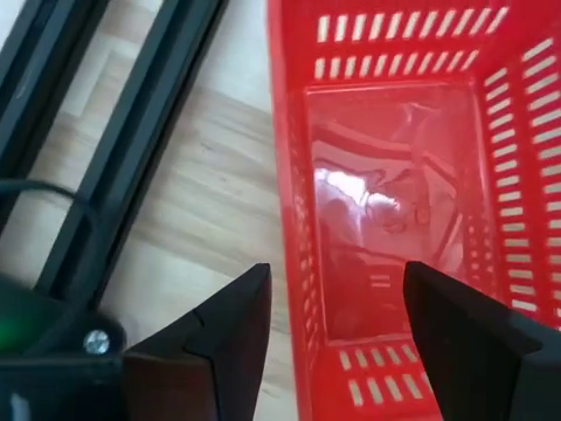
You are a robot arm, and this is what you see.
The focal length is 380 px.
Operator: How far away does the point at (470, 108) sit from the point where this was shot?
Robot: 185 mm
Operator: Measured from the camera, is the point at (260, 136) farther than the point at (290, 296)?
Robot: yes
Operator: How much distance separates the camera from the point at (423, 206)?
Robot: 183 mm
Operator: At what distance from the camera does the point at (420, 115) appear?
Robot: 186 mm
